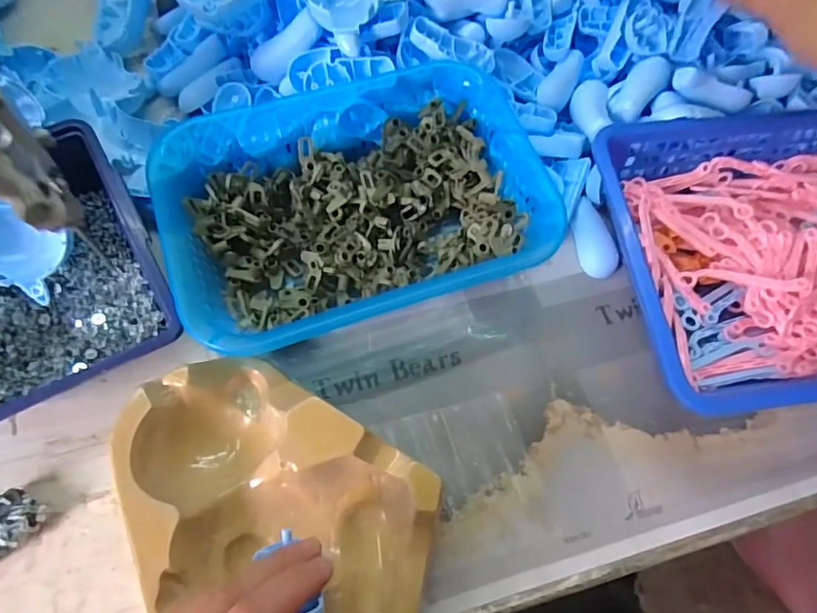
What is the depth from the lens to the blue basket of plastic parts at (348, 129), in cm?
40.0
